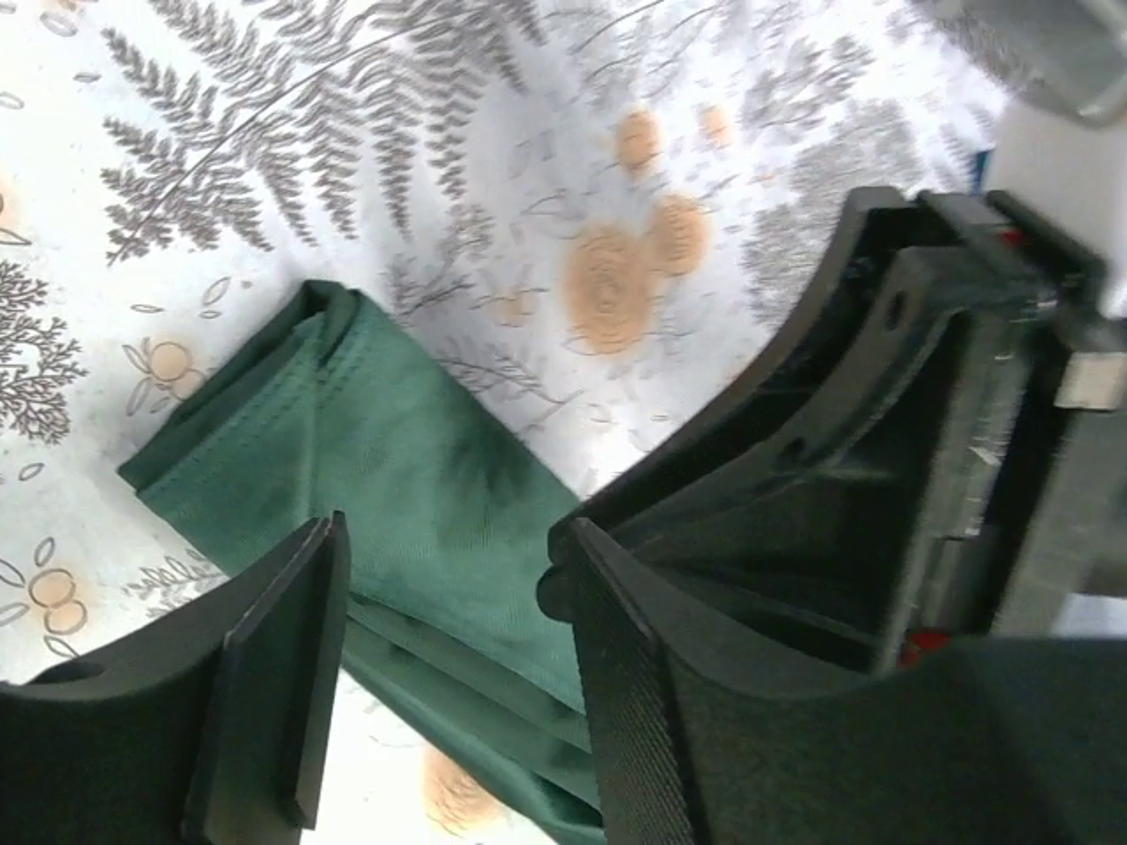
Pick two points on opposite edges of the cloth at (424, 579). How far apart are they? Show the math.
True size ~ 8.3 cm
Endpoints: (349, 668), (531, 456)
Apparent size = sqrt((531 - 349)**2 + (668 - 456)**2) = 279 px
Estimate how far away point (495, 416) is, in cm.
23.1
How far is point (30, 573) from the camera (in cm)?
17.7
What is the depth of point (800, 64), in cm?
32.4
